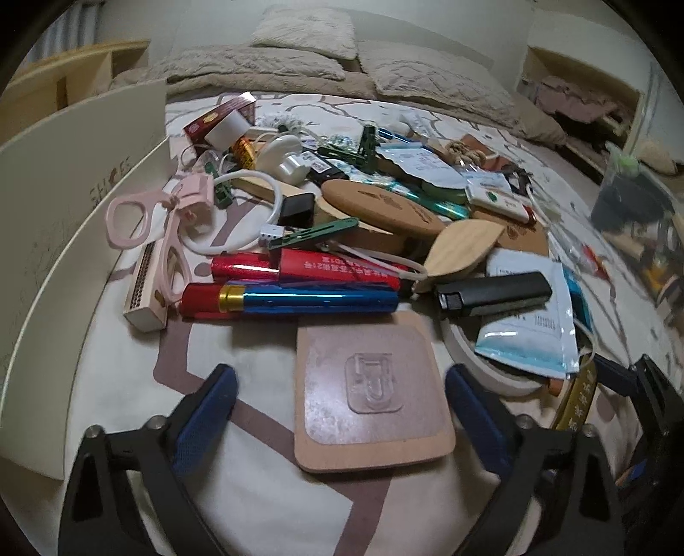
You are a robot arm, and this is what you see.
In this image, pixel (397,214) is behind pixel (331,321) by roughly 38 millimetres.
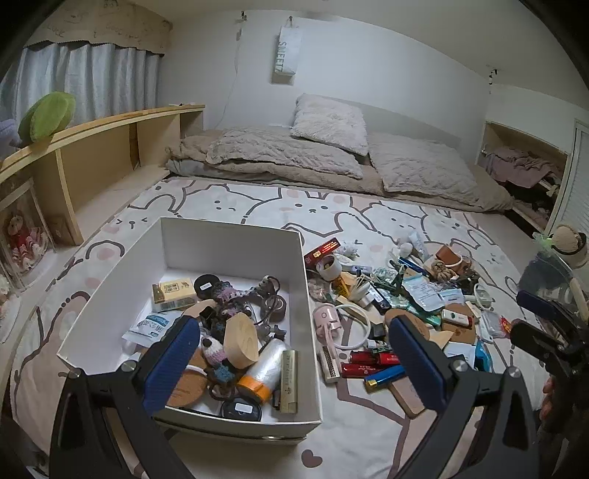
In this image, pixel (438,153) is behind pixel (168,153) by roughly 185 millimetres.
